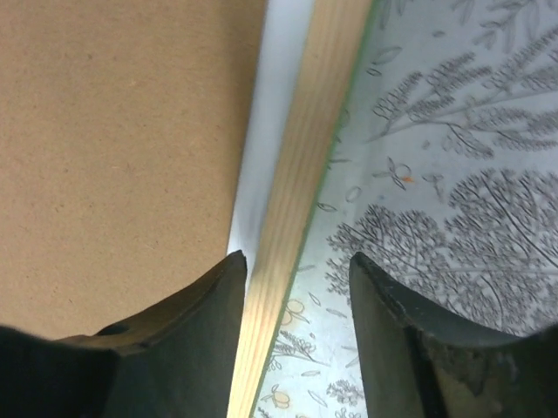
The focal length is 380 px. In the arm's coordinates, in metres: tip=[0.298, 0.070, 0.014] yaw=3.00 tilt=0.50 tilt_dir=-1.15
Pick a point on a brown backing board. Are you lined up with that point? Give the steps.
Brown backing board: pixel (87, 93)
Spot straight below the gripper: (301, 249)
Offset right in the picture ≈ -0.080 m
Offset up in the picture ≈ 0.061 m
Picture right, in the arm's axes = (cos(yaw), sin(yaw)) = (cos(3.00), sin(3.00)) = (-0.990, 0.141)
Picture up, in the arm's axes = (-sin(yaw), cos(yaw)) = (-0.141, -0.990)
Move = offset right · picture right + offset up · picture up = -0.080 · (-0.990, 0.141) + 0.061 · (-0.141, -0.990) = (0.071, -0.072) m
New position = tip + move = (0.298, 0.070) + (0.071, -0.072) = (0.369, -0.002) m
Distance to move = √(0.071² + (-0.072)²) = 0.101 m
Lined up (within 0.02 m)? 0.101 ≥ 0.02, so no
